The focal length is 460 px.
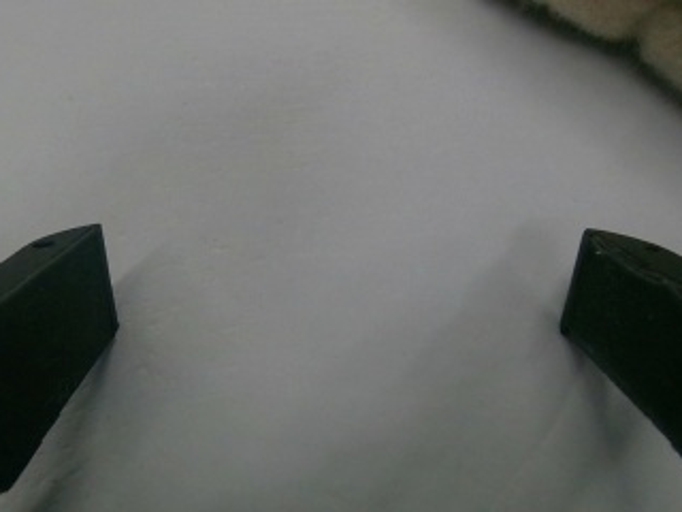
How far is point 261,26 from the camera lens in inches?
5.14

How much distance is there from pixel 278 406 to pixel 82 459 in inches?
1.50

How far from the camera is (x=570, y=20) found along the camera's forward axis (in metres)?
0.134

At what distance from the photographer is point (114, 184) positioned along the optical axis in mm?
107

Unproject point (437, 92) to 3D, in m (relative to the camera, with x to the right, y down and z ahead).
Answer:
(0.026, -0.044, 0.126)

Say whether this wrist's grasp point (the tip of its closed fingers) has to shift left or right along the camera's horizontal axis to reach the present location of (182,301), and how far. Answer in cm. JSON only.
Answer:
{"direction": "left", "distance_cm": 3.1}

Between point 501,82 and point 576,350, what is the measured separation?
73mm

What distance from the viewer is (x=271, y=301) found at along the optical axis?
0.325 ft

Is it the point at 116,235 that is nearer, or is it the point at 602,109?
the point at 116,235

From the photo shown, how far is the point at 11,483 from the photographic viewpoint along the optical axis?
0.057 metres

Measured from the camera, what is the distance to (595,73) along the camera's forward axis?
5.24 inches

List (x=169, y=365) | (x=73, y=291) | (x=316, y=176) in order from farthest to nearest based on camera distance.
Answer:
(x=316, y=176), (x=169, y=365), (x=73, y=291)

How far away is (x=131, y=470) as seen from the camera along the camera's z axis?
0.274ft

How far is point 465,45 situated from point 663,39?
48mm

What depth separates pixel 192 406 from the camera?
0.292 ft

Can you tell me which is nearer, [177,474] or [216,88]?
[177,474]

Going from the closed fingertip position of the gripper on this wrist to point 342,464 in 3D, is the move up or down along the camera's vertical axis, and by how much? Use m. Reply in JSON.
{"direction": "down", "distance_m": 0.044}

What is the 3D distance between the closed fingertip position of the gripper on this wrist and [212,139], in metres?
0.039

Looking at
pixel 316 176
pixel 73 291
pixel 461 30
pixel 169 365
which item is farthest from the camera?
pixel 461 30

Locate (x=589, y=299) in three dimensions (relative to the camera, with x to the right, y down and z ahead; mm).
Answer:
(42, 7, 81)

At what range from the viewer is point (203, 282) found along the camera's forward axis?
0.099 meters

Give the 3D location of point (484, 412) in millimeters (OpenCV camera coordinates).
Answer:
(28, 31, 94)

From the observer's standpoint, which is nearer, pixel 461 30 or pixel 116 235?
pixel 116 235

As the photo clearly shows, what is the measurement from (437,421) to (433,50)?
9.9 centimetres

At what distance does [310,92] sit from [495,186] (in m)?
0.053

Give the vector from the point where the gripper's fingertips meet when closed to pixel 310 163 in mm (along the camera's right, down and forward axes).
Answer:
(-5, -18, 6)

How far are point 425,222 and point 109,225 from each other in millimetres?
73
